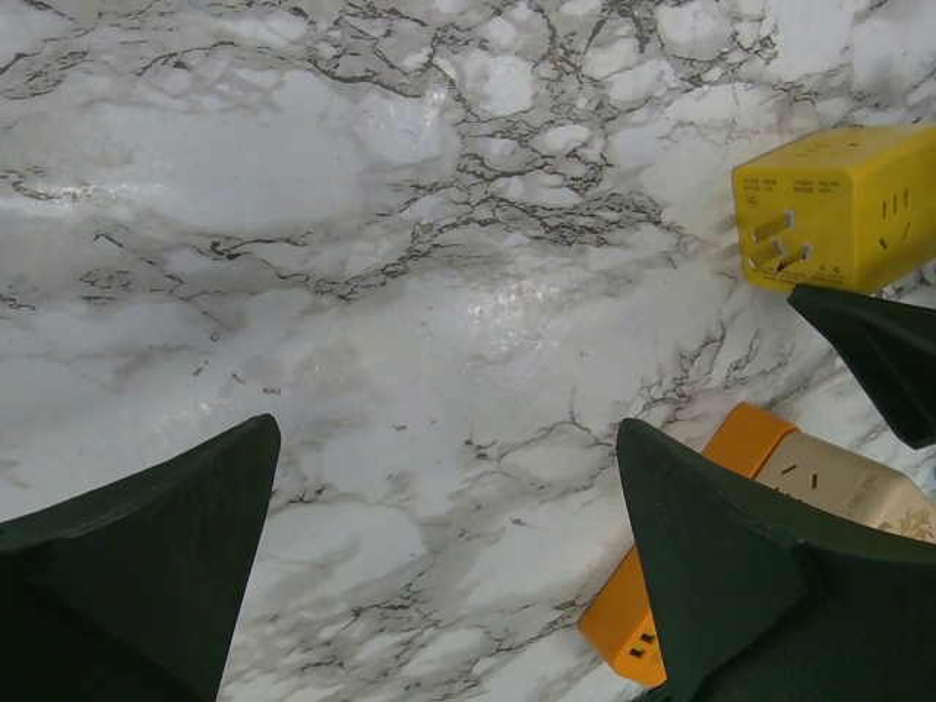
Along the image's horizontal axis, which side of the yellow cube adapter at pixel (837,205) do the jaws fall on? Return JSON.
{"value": "left"}

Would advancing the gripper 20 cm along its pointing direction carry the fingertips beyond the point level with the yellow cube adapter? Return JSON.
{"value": true}

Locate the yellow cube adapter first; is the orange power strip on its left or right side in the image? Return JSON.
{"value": "left"}

